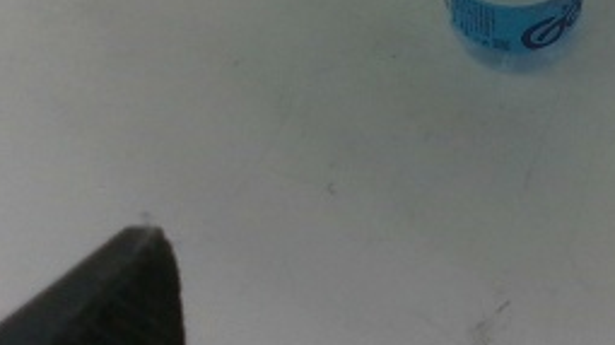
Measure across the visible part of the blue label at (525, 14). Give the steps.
Real span ≈ 6.1 cm
Opposite edges: (452, 18), (580, 11)
Span in pixels = √((580 − 452)² + (18 − 11)²) = 128 px
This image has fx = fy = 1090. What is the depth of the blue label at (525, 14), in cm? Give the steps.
Distance = focal length × real span ÷ span in pixels = 1090 × 6.1 ÷ 128 = 51.9 cm
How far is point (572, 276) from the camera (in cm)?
47.5
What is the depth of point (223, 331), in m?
0.467
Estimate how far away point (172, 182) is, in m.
0.507
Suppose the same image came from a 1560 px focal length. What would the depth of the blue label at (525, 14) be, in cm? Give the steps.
Distance = focal length × real span ÷ span in pixels = 1560 × 6.1 ÷ 128 = 74.3 cm
